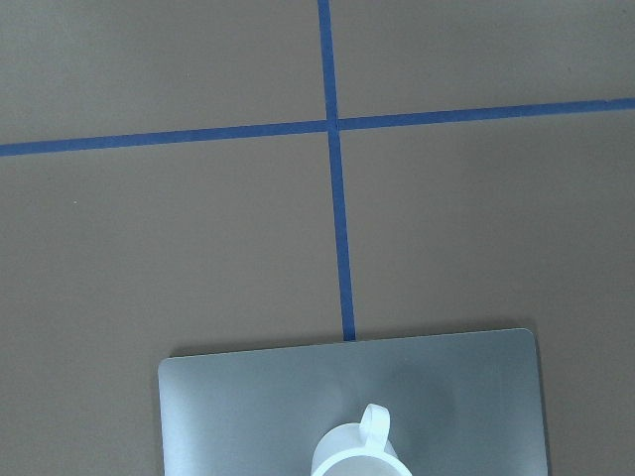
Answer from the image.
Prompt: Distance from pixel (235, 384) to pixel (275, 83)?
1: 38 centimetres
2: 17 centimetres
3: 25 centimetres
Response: 3

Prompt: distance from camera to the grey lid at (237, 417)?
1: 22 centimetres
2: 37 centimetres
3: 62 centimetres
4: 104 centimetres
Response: 2

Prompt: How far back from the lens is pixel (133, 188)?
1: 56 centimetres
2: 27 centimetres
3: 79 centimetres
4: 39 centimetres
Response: 4

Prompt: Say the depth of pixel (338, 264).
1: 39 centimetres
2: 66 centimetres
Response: 1

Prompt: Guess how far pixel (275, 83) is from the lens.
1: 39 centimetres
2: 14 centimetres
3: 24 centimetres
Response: 1

